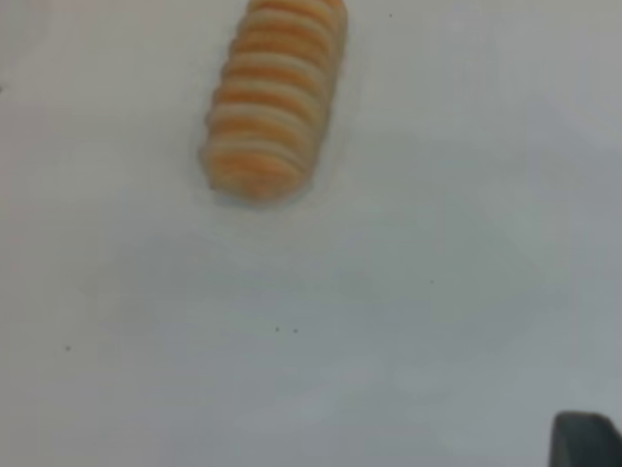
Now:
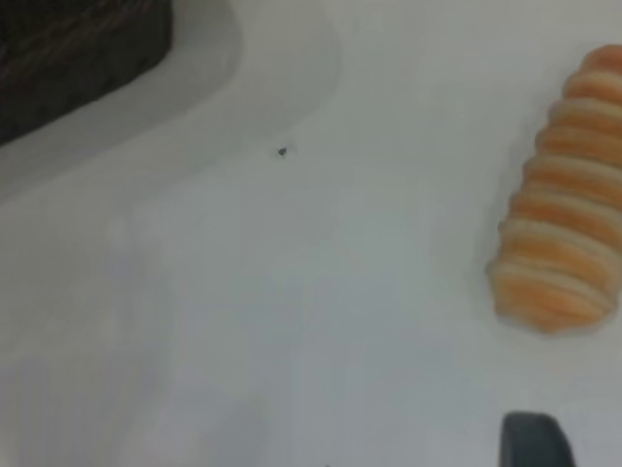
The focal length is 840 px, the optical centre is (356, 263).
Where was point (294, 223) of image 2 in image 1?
[15, 148]
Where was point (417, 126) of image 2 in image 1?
[127, 60]
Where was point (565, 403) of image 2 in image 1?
[281, 262]
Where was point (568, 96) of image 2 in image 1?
[251, 11]
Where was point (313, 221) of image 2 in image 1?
[35, 144]
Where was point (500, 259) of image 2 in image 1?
[209, 142]
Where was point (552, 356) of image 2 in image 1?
[265, 227]
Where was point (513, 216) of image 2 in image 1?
[215, 106]
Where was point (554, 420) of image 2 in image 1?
[273, 276]
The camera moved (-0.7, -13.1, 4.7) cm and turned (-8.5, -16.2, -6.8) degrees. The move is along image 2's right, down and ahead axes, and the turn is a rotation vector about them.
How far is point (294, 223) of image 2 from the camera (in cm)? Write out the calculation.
Match in image 1: (15, 148)
Lens distortion: small
Without the rotation = (15, 148) rotated by (8.5, 16.2, 6.8) degrees = (285, 4)
Shift in y = 4 − 223 = -219 px
Pixels from centre = 4 − 263 = -259 px
Depth = (focal length × move down − pixels from centre × move ahead) / shift = (840 × (-13.1) − (-259) × 4.7) / (-219) = (-11004 − (-1217.3)) / (-219) = -9786.7 / (-219) = 44.7 cm
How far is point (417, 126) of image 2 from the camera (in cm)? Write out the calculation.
Match in image 1: (127, 60)
Lens distortion: small
Without the rotation = (127, 60) rotated by (8.5, 16.2, 6.8) degrees = (398, -82)
Shift in y = -82 − 126 = -208 px
Pixels from centre = -82 − 263 = -345 px
Depth = (focal length × move down − pixels from centre × move ahead) / shift = (840 × (-13.1) − (-345) × 4.7) / (-208) = (-11004 − (-1621.5)) / (-208) = -9382.5 / (-208) = 45.1 cm
